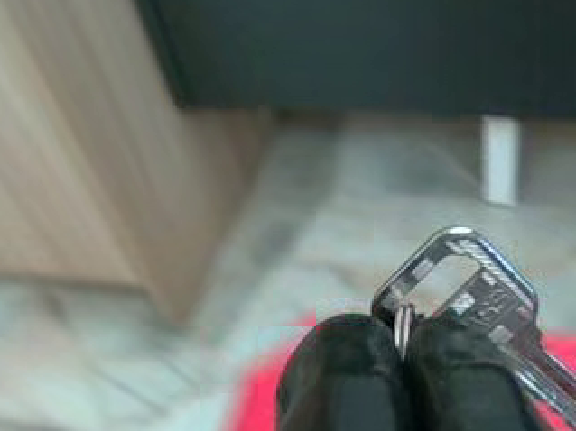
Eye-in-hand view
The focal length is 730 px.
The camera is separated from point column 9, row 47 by 659 mm.
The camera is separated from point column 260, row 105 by 850 mm.
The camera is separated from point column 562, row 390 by 109 mm.
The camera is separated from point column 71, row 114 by 718 mm.
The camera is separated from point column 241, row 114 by 1034 mm.
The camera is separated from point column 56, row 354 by 946 mm.
